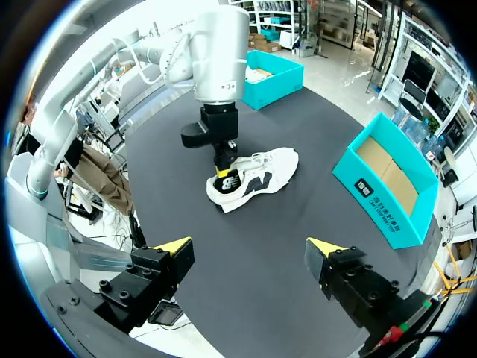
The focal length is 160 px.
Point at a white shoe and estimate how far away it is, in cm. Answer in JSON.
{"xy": [264, 171], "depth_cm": 42.0}
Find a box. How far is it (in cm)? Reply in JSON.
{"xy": [383, 171], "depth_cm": 43.0}
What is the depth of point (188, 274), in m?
0.394
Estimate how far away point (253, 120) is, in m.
0.599
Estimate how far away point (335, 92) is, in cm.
176.0
